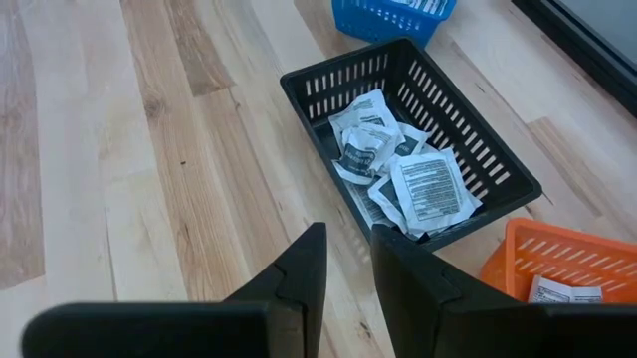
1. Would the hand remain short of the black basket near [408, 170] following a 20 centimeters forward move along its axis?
no
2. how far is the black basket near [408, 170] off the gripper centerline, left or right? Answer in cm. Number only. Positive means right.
+5.5
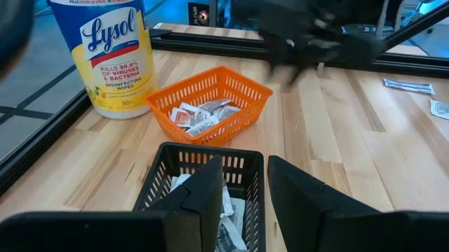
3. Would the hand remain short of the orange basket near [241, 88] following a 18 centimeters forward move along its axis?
yes
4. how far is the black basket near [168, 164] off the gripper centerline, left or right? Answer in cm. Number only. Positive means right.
-7.7
